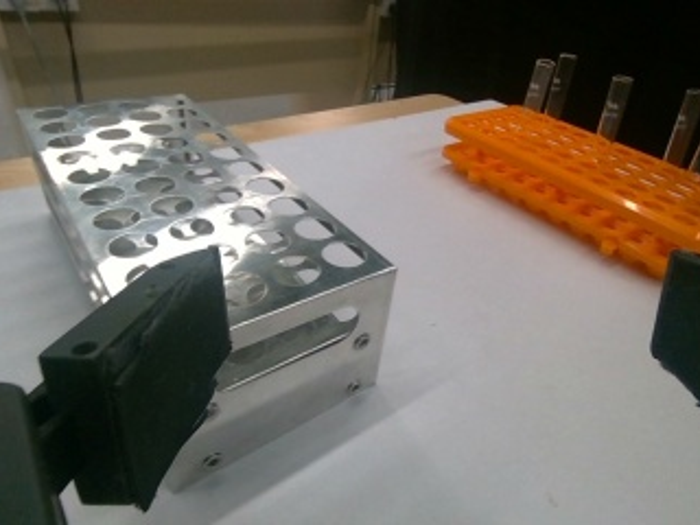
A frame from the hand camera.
<question>what depth is point [254, 92] at
A: 1.74 meters
B: 0.40 meters
C: 0.83 meters</question>
<answer>A: 1.74 meters</answer>
<question>Depth to point [456, 429], please.
A: 0.33 meters
B: 0.22 meters</question>
<answer>B: 0.22 meters</answer>
<question>Distance of point [394, 342] from the lens?
A: 0.56 meters
B: 0.27 meters</question>
<answer>B: 0.27 meters</answer>
<question>Need the closer of point [123, 25] and point [322, 66] to the camera.
A: point [322, 66]
B: point [123, 25]</question>
<answer>B: point [123, 25]</answer>
<question>Say how far point [123, 25] is from point [589, 486].
A: 0.97 meters
B: 1.61 meters</question>
<answer>B: 1.61 meters</answer>
<question>I need the actual distance from point [322, 66] to point [254, 92], not the on-screen one.
A: 0.29 meters
B: 0.42 meters</question>
<answer>A: 0.29 meters</answer>
<question>Which lies at a shorter distance from the camera: point [14, 178] or point [589, 486]?
A: point [14, 178]
B: point [589, 486]</question>
<answer>B: point [589, 486]</answer>
